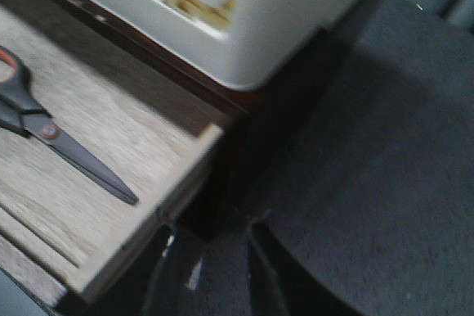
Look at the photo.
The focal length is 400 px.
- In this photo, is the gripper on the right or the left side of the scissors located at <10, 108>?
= right
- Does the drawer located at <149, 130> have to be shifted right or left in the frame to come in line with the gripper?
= right
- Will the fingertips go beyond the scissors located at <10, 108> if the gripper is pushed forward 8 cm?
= no
